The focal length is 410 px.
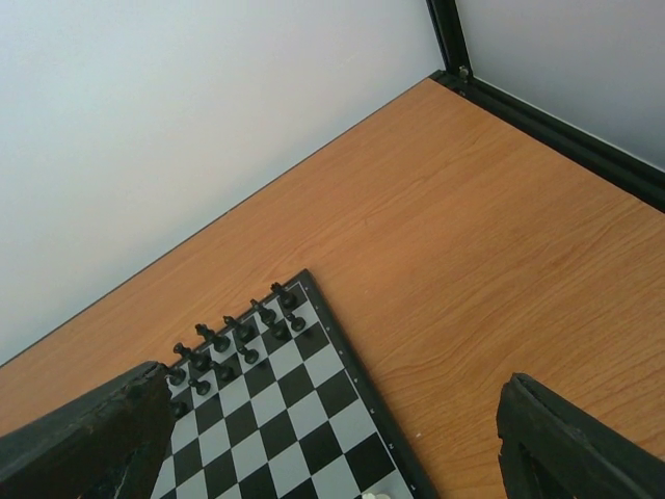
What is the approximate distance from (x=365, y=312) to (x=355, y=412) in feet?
0.346

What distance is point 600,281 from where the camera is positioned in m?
0.324

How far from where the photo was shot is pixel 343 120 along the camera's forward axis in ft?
2.162

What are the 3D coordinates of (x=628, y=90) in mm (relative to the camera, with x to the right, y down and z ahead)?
(289, -153, 393)

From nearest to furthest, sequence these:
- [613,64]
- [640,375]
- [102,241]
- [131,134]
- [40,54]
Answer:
[640,375] → [613,64] → [40,54] → [131,134] → [102,241]

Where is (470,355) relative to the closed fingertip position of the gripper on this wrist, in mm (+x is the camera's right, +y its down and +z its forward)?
(113, 56, 241)

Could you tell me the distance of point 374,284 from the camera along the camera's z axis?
1.405 feet

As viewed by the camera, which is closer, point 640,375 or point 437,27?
point 640,375

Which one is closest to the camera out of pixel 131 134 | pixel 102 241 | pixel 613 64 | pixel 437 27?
pixel 613 64

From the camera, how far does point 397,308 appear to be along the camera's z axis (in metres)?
0.397

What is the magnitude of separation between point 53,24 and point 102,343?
0.421 meters

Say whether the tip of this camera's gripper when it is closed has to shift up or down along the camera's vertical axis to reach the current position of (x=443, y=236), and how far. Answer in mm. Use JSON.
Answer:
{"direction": "up", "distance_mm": 44}

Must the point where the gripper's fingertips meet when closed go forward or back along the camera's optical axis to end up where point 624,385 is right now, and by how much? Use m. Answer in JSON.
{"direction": "forward", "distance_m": 0.179}

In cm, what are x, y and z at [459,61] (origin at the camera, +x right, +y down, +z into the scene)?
(20.3, -29.6, 64.3)

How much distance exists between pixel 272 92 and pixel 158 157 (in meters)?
0.195

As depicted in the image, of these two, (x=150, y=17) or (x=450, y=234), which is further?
(x=150, y=17)

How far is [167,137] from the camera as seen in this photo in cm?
58.7

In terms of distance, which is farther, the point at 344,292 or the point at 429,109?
the point at 429,109

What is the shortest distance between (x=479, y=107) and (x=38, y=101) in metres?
0.565

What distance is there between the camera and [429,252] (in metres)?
0.421

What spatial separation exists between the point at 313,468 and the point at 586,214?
0.323 meters

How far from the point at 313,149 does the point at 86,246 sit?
0.397 metres

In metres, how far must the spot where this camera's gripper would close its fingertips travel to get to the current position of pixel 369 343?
0.300

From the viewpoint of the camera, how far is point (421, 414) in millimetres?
325

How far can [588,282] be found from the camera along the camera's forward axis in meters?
0.327

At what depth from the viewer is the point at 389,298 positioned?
0.409m

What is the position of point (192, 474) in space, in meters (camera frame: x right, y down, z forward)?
(-0.128, 0.208, 0.369)
